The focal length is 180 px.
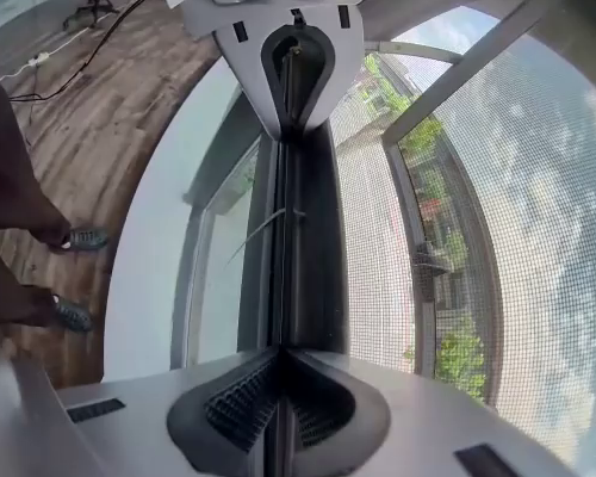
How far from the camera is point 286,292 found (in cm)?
11.5

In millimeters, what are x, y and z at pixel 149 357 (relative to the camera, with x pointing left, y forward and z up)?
(638, 523, -500)

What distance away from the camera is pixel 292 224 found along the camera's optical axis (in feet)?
0.427

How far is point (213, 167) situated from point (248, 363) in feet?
2.413

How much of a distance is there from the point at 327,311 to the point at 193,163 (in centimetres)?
113.7

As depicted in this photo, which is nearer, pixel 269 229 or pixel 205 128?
pixel 269 229

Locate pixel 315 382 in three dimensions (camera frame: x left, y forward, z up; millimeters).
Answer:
(-9, 67, -65)

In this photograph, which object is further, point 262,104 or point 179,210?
point 179,210

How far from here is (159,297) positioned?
0.639 metres

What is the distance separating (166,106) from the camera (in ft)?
3.068

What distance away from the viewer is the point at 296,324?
110 mm

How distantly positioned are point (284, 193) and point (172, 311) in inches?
33.30

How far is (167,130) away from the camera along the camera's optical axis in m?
0.850

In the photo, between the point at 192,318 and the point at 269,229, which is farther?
the point at 192,318

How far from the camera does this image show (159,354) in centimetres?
55.4

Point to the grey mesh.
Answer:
(541, 225)

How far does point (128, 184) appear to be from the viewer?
2.304 feet

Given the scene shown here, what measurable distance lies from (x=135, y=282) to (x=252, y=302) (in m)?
0.823
